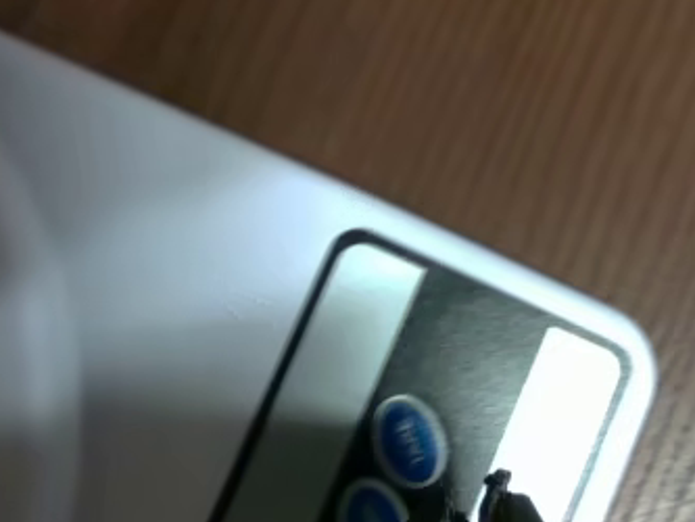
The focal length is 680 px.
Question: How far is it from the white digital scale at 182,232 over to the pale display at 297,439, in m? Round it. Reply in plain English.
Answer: The real-world distance between the white digital scale at 182,232 and the pale display at 297,439 is approximately 0.04 m.

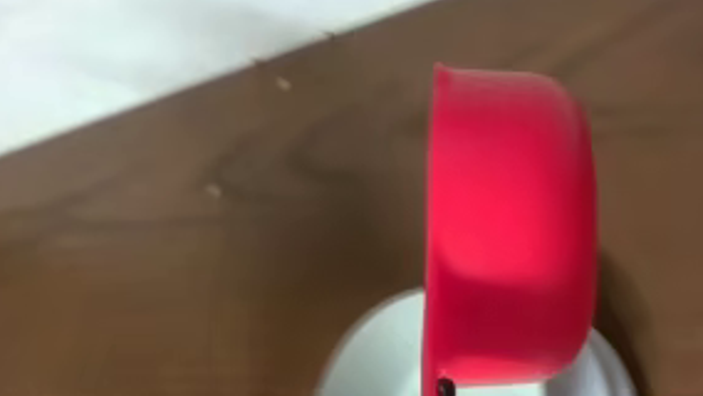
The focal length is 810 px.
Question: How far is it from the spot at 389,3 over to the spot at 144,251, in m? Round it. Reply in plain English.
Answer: The real-world distance between the spot at 389,3 and the spot at 144,251 is approximately 0.28 m.

